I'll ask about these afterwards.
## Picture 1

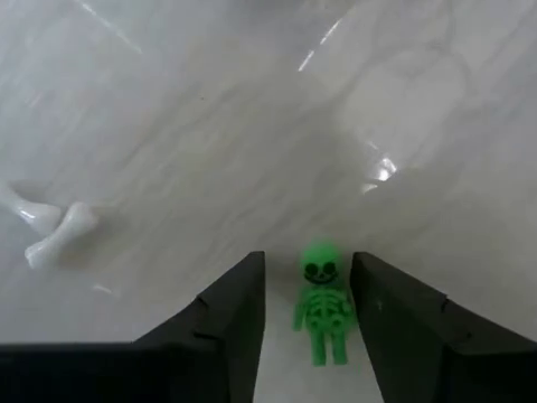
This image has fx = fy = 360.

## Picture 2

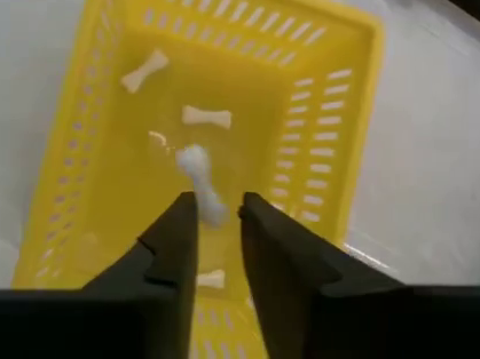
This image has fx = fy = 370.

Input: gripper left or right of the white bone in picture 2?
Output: Right.
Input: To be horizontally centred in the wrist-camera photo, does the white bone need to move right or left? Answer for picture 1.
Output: Right.
